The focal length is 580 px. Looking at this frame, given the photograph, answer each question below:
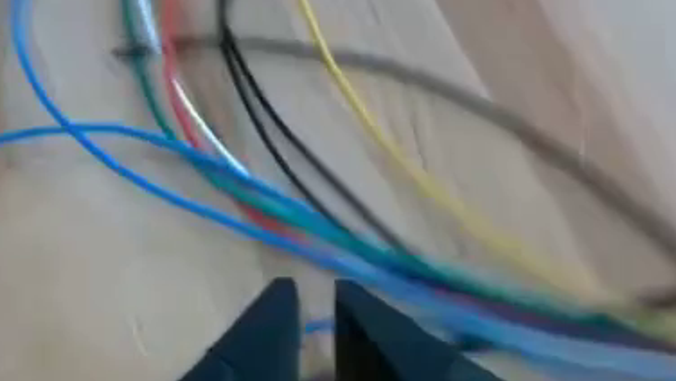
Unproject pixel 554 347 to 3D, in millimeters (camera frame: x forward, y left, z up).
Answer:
(177, -62, -46)

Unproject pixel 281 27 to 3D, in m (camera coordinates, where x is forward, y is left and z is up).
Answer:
(0.202, 0.020, 0.056)

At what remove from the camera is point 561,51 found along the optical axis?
0.662 feet

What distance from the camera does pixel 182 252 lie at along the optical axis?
0.596 feet

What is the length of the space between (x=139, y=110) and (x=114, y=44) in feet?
0.09

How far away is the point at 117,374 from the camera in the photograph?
0.562 ft

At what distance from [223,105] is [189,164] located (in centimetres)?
2.3

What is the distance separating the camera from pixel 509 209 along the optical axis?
188 mm

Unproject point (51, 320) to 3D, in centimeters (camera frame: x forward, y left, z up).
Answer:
(17.5, 9.2, -4.2)

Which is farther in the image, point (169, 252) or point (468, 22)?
point (468, 22)

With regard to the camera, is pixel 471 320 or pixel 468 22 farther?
pixel 468 22

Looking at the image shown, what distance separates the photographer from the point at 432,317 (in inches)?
7.02

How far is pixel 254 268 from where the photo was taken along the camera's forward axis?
7.12 inches

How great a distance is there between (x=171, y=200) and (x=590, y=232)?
0.13 meters

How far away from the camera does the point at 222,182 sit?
18.7 centimetres

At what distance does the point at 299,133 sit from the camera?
0.19 metres

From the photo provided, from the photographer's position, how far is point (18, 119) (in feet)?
0.63

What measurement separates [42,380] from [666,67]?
0.22 m

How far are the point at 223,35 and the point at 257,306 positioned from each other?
135 mm

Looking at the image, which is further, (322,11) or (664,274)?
(322,11)
